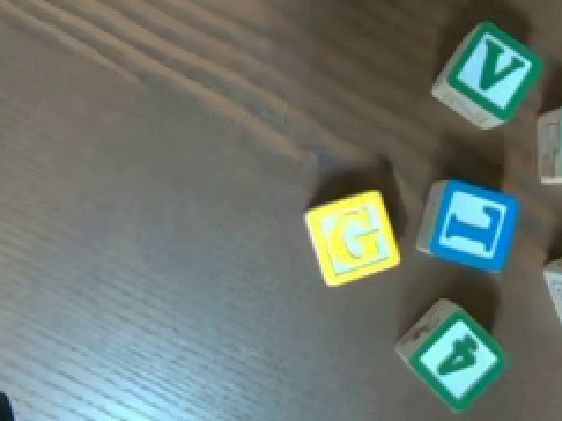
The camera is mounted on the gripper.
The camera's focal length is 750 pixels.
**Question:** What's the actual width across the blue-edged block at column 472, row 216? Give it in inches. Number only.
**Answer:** 1.4

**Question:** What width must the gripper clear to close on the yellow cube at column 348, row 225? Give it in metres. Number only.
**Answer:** 0.030

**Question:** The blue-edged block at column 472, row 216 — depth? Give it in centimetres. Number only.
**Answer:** 29.2

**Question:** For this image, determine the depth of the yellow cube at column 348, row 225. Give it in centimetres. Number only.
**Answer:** 28.7

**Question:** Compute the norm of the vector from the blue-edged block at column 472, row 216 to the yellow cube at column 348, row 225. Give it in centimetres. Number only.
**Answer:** 4.9

